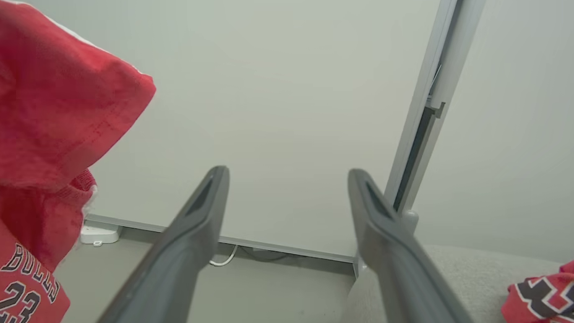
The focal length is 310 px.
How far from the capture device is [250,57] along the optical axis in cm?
61.3

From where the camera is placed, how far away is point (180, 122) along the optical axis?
68.3 cm

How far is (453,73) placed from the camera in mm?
587

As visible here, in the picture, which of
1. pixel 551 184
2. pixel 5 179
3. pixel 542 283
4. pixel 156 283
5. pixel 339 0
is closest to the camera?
pixel 156 283

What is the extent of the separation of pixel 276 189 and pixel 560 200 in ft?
2.165

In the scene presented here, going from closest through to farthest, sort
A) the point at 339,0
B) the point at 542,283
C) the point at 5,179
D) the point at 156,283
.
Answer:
the point at 156,283, the point at 5,179, the point at 542,283, the point at 339,0

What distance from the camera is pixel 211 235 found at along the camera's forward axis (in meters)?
0.086

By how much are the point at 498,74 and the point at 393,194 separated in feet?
1.067

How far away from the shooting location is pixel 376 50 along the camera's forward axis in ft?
1.921

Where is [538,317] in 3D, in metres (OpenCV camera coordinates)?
(0.211, 0.131, 0.241)

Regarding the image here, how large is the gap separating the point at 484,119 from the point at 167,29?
0.671m

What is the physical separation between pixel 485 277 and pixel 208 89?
58.1 centimetres

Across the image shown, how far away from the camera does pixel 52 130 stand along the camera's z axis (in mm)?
191

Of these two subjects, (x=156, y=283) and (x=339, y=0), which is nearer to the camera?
(x=156, y=283)

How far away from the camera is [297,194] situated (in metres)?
0.730

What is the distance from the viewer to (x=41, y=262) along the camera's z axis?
245 millimetres

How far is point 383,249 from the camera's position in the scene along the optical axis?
75 mm

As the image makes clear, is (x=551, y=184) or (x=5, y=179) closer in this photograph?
(x=5, y=179)

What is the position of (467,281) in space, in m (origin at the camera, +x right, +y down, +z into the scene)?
(0.215, 0.144, 0.353)

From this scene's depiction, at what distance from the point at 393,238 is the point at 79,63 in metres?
0.187

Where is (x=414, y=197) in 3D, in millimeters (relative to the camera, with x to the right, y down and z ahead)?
(299, 85, 705)

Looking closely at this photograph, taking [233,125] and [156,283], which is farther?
[233,125]
